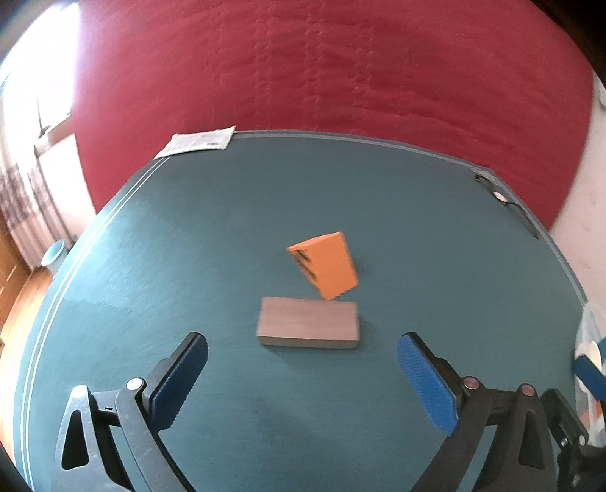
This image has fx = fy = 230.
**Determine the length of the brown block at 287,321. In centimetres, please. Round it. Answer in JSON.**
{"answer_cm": 6}

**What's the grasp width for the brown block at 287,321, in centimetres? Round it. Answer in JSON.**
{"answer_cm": 3}

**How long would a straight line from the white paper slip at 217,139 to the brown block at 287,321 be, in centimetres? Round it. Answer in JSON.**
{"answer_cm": 39}

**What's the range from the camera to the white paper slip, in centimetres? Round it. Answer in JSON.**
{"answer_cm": 37}

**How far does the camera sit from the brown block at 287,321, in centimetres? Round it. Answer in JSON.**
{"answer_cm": 13}

